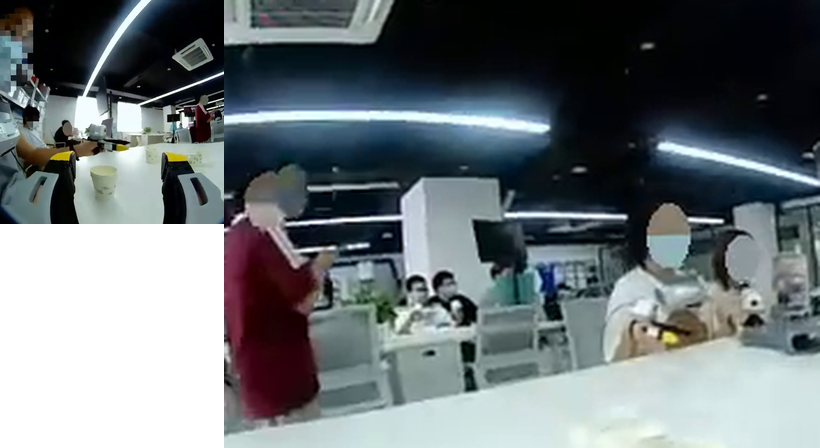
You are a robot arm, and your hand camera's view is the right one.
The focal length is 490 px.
Question: I need to know which is nearer the camera, the spot at pixel x=382, y=15 or the spot at pixel x=509, y=49.
Answer: The spot at pixel x=382, y=15.

Question: Which is the far one, the spot at pixel x=706, y=213 or the spot at pixel x=379, y=113?
Answer: The spot at pixel x=706, y=213.

Question: Please verify whether the lens is less than 6.4 m from the spot at pixel x=377, y=66.
Answer: Yep.

Question: How do the spot at pixel x=294, y=72 and the spot at pixel x=237, y=435 compare, which is closer to the camera?
Answer: The spot at pixel x=237, y=435.

